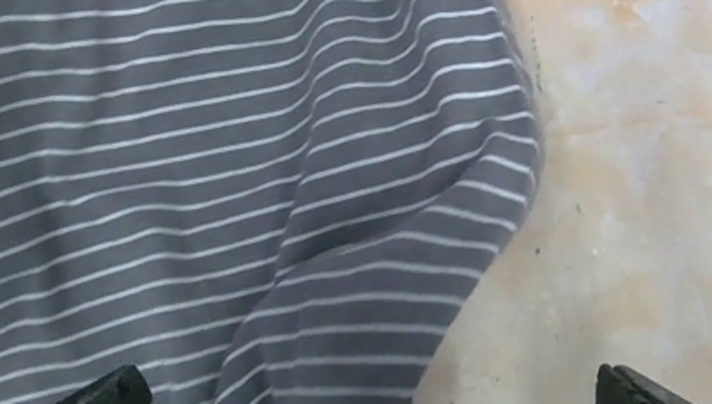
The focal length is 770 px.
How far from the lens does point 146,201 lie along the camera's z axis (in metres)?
0.190

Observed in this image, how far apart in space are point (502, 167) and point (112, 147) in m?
0.093

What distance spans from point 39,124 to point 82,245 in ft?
0.095

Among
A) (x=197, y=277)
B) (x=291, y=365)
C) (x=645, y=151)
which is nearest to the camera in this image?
(x=291, y=365)

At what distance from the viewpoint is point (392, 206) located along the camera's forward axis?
179 mm

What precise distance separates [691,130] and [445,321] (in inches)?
3.97

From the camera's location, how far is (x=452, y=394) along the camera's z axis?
0.197 meters

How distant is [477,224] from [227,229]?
68 mm

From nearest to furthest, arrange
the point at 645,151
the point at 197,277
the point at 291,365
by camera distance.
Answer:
the point at 291,365
the point at 197,277
the point at 645,151

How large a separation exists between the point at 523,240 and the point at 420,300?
0.053 m

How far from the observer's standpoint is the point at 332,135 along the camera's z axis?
18.6cm

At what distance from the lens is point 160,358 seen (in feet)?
0.603

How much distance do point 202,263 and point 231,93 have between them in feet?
0.145

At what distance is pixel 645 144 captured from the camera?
0.213 metres

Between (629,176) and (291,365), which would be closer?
(291,365)

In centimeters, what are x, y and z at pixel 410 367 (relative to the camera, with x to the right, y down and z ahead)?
(1.2, 3.6, 16.6)

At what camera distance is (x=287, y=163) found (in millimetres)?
200

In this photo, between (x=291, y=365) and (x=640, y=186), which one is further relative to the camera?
(x=640, y=186)

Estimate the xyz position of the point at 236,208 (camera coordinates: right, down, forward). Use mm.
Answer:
(-31, 2, 198)

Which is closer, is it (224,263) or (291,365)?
(291,365)

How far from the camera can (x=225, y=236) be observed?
19.7 centimetres

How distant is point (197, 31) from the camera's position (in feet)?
0.634

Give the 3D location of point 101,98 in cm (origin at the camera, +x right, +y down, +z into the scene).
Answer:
(-6.0, -2.4, 18.6)
